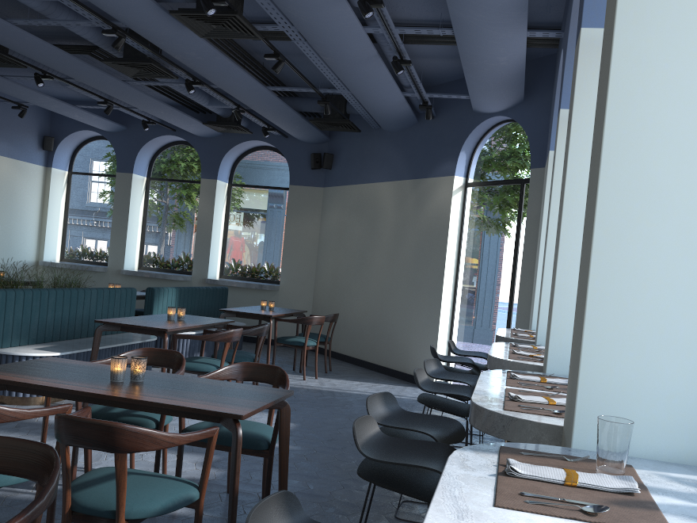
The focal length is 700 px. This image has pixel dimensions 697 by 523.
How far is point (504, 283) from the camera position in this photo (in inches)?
320

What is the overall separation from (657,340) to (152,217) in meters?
11.9

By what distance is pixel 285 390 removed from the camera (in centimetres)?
362

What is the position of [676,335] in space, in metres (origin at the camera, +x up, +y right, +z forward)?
(-0.19, 0.85, 1.80)

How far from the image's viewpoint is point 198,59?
7.25 m

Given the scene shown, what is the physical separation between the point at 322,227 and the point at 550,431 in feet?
31.0

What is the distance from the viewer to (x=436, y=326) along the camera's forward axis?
878 centimetres

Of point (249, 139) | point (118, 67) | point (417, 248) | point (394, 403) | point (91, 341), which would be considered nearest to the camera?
point (394, 403)

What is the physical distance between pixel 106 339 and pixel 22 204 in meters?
6.29

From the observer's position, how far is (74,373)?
353 centimetres

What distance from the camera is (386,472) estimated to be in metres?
2.54

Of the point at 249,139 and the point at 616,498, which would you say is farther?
the point at 249,139

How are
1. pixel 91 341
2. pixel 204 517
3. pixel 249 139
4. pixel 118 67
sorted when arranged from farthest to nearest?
pixel 249 139 → pixel 118 67 → pixel 91 341 → pixel 204 517

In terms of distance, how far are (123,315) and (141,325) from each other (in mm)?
1896

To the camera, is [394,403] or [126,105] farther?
[126,105]

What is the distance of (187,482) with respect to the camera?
2895 millimetres

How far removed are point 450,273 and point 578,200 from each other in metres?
5.43

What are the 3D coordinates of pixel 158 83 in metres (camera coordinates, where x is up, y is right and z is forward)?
(2.24, -2.40, 8.94)

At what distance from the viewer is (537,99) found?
7659 mm

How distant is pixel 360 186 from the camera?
10.6 meters

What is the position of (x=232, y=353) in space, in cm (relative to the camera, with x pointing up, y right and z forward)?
(-89, -112, 677)

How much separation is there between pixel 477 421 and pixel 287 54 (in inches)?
276

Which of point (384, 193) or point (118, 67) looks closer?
point (118, 67)
